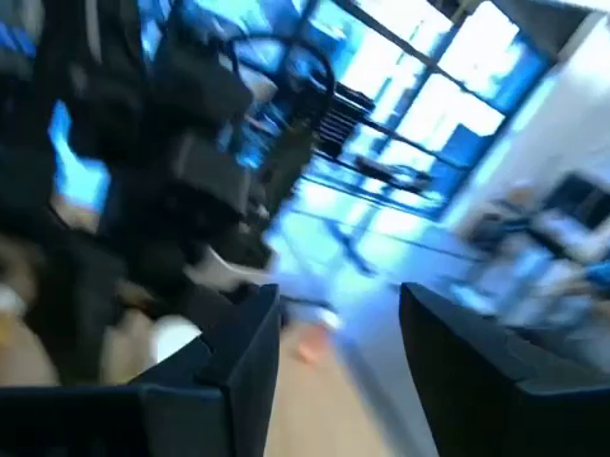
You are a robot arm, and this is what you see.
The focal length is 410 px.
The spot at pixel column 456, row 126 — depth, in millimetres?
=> 4318mm
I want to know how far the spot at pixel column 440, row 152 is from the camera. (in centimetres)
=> 449.6cm
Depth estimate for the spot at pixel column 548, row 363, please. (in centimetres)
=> 6.4cm
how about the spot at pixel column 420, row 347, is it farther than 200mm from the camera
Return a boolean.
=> false
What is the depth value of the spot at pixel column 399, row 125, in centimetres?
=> 414.8cm
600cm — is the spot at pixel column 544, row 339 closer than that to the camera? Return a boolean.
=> true
